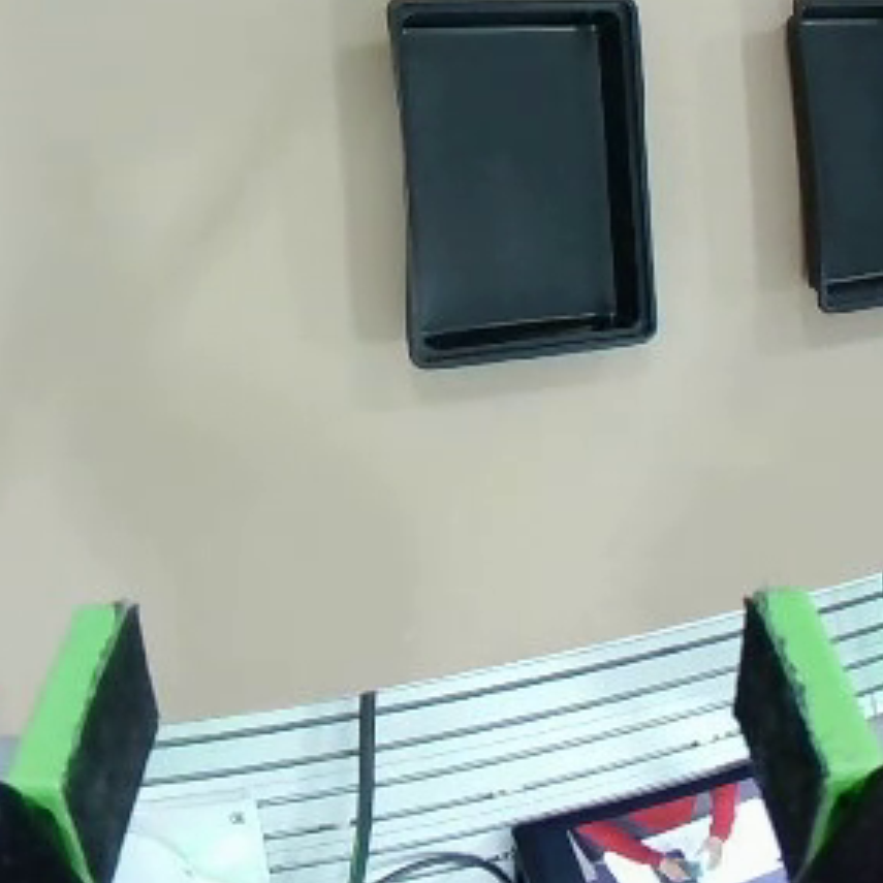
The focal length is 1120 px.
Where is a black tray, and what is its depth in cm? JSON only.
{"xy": [515, 85], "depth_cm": 59.9}
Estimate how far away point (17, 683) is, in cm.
54.6
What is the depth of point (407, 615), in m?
0.603
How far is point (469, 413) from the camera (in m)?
0.605
